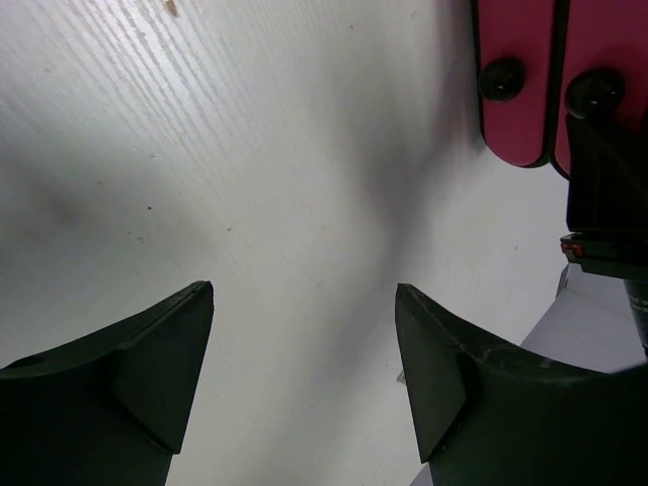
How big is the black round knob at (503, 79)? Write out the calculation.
Real size ≈ 3.0 cm
Edges: (478, 79), (523, 79)
Apparent size = 523 - 478 = 45 px
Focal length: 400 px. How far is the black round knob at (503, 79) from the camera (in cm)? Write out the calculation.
Distance from the camera = focal length × real size / apparent size = 400 × 3.0 / 45 = 26.7 cm
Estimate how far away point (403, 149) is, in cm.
29.7
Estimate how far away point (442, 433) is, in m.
0.091
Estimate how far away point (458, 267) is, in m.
0.454
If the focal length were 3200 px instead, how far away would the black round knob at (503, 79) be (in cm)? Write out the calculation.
Distance from the camera = focal length × real size / apparent size = 3200 × 3.0 / 45 = 213.3 cm
